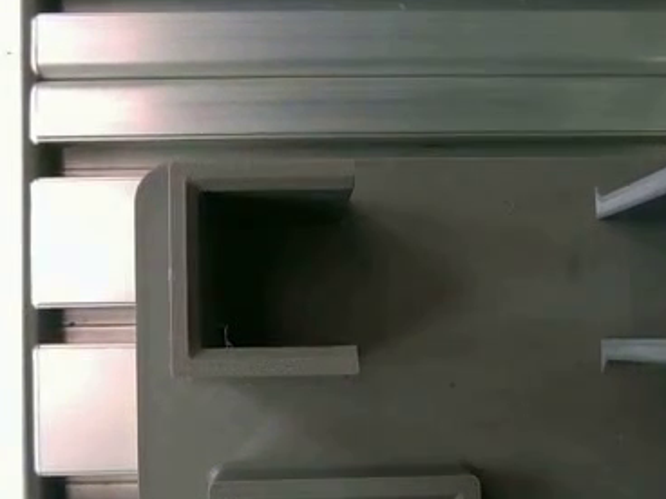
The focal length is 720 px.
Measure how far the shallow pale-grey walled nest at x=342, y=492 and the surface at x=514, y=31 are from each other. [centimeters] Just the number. 11.8
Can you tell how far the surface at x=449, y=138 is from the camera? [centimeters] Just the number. 17.8
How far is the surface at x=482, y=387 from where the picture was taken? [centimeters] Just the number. 16.4
